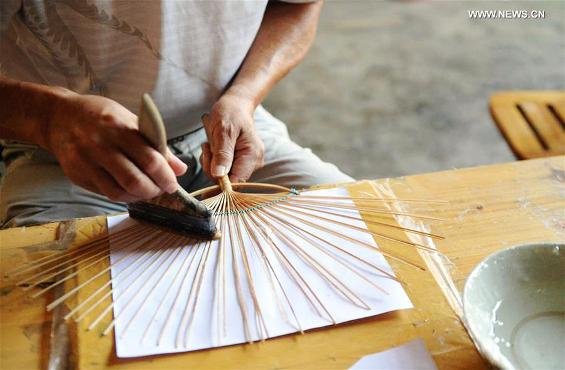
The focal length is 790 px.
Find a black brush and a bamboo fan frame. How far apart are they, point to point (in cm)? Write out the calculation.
Black brush: pixel (172, 203), depth ~ 96.7 cm
Bamboo fan frame: pixel (230, 220), depth ~ 102.5 cm
Difference in the image plane ~ 7.0 cm
Depth difference = 102.5 - 96.7 = 5.8 cm
Total distance = sqrt(difference in the image plane**2 + depth difference**2) = sqrt(7.0**2 + 5.8**2) = 9.1 cm
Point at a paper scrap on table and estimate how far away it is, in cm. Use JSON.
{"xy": [223, 296], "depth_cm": 90.8}
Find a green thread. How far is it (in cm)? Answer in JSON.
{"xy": [258, 206], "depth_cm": 105.1}
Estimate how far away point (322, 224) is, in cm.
101.8
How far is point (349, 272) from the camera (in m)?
0.943
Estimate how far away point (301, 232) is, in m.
1.002
